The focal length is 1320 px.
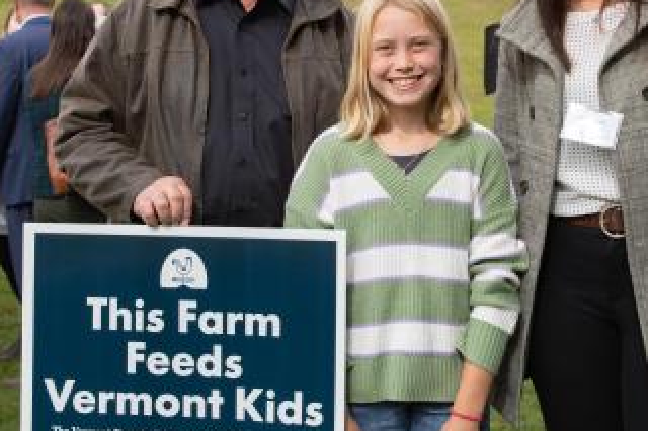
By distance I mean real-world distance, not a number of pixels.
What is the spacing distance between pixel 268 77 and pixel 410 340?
2.94 ft

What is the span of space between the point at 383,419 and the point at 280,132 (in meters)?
0.86

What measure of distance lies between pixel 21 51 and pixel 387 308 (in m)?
5.17

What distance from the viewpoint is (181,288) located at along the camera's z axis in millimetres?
3419

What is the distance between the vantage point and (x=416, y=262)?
321 centimetres

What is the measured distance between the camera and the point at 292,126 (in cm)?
364

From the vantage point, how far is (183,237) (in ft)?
11.1

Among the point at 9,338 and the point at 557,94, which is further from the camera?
the point at 9,338

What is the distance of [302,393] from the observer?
331cm

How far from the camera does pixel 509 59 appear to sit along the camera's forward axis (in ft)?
11.4

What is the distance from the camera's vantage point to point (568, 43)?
11.0ft

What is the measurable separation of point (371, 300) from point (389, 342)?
0.37 feet

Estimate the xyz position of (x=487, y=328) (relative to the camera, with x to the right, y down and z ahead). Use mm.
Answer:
(391, 272, 3176)

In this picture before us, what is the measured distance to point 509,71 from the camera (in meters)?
3.50

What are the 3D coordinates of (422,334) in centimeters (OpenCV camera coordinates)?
(24, 29, 321)

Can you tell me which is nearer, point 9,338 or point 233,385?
point 233,385

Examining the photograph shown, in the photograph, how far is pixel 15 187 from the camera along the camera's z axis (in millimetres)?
7951

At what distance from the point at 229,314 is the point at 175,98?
64cm

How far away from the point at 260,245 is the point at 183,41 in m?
0.67

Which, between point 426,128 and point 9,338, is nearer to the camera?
point 426,128

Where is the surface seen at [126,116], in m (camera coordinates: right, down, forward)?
(-0.56, -0.28, 3.76)
